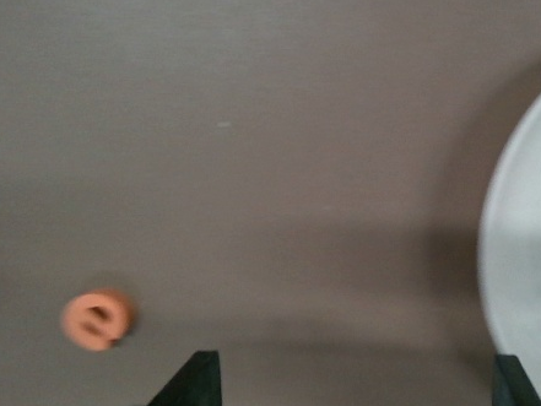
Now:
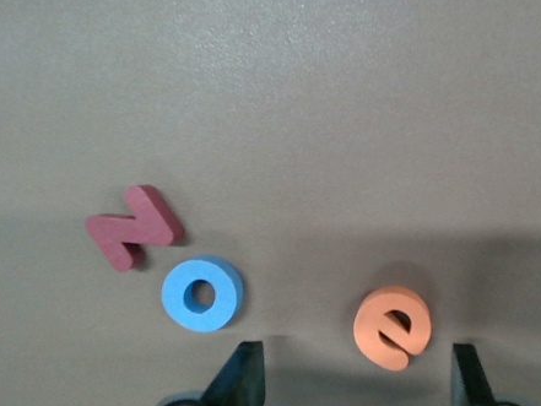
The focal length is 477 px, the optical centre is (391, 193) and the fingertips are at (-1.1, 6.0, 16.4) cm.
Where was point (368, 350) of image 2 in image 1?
[72, 338]
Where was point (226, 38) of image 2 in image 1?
out of view
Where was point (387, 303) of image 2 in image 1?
[87, 302]
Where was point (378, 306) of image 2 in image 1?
[80, 304]
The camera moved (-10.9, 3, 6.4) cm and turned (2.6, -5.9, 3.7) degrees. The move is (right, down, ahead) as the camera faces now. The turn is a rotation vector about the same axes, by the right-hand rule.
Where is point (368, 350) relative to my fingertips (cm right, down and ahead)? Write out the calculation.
In image 1: (72, 338)
Lens distortion: small
With the camera's turn undone = (72, 338) rotated by (-2.6, 5.9, -3.7) degrees = (145, 371)
Shift in x = 145 − 368 = -223 px
Pixels from centre = 145 − 391 = -246 px
Depth = (focal length × move right − pixels from centre × move ahead) / shift = (477 × (-10.9) − (-246) × 6.4) / (-223) = (-5199.3 − (-1574.4)) / (-223) = -3624.9 / (-223) = 16.3 cm
Right of the camera = (x − centre x) × depth / focal length = (368 − 391) × 16.3 / 477 = -0.8 cm
Down from the camera = (y − centre y) × depth / focal length = (350 − 193) × 16.3 / 477 = 5.4 cm
From the fingertips = (right, down, depth) − fingertips = (-0.8, 5.4, 16.3) − (-1.1, 6.0, 16.4) = (0.3, -0.6, -0.1) cm
Would closing now pinch that exact spot? yes
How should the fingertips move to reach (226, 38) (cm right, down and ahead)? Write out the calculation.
In image 1: out of view, so can't triangulate
Depth by eye ≈ 15.7 cm
Right of the camera = (x − centre x) × depth / focal length = (226 − 391) × 15.7 / 477 = -5.4 cm
Down from the camera = (y − centre y) × depth / focal length = (38 − 193) × 15.7 / 477 = -5.1 cm
From the fingertips = (right, down, depth) − fingertips = (-5.4, -5.1, 15.7) − (-1.1, 6.0, 16.4) = (-4.3, -11.1, -0.7) cm
Would closing now pinch that exact spot? no
